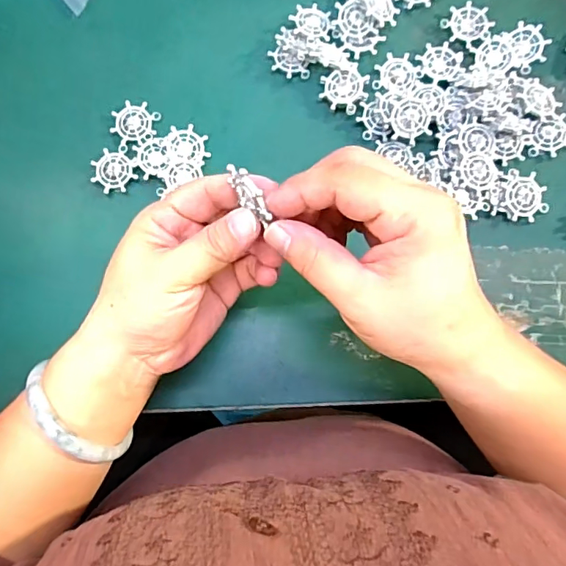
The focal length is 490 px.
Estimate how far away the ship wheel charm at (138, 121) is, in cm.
34.4
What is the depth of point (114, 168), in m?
0.337
